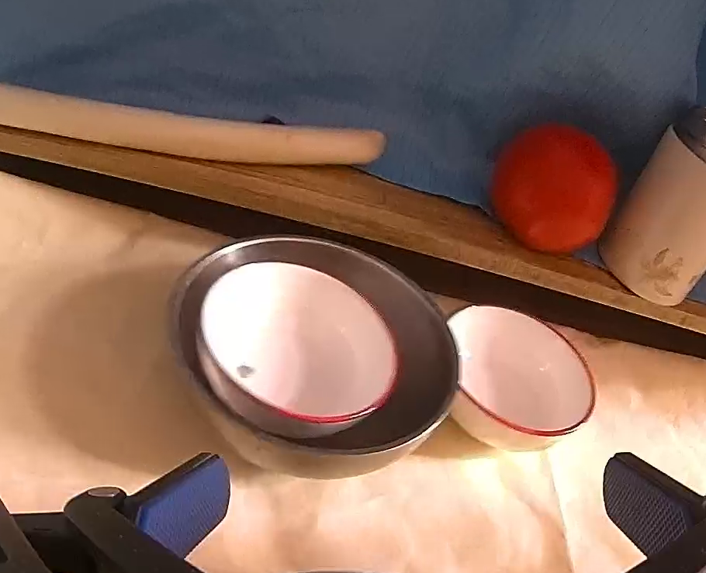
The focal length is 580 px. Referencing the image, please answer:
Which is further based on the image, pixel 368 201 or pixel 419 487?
pixel 368 201

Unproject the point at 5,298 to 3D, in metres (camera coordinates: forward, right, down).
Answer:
(0.260, -0.180, 0.004)

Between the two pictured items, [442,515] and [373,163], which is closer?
[442,515]

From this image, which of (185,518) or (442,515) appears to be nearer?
(185,518)

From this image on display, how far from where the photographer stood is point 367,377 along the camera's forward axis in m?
0.25

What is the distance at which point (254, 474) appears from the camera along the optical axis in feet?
0.76

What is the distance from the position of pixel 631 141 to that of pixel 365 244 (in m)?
0.17

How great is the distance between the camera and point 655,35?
0.25 m

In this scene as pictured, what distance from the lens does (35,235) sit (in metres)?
0.29

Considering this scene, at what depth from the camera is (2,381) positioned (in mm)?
225

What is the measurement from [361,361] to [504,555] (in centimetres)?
10.9

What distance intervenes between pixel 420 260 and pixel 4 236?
0.777ft

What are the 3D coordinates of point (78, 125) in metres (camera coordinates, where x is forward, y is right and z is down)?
(0.261, -0.139, -0.081)

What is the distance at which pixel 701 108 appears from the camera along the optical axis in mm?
269

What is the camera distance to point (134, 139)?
268 mm

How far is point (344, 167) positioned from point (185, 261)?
101 millimetres

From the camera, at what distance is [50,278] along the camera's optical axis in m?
0.28
